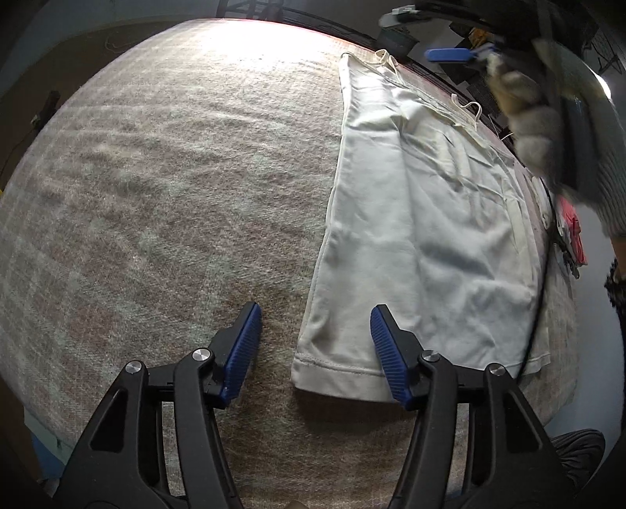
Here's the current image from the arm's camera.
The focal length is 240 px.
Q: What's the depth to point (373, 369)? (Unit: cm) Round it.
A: 11 cm.
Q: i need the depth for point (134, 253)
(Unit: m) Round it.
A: 0.11 m.
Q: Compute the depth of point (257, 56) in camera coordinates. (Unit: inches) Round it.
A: 9 in.
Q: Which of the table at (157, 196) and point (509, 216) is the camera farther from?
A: Point (509, 216).
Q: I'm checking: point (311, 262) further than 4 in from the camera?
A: Yes.
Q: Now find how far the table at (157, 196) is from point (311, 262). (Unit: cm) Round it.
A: 11 cm.
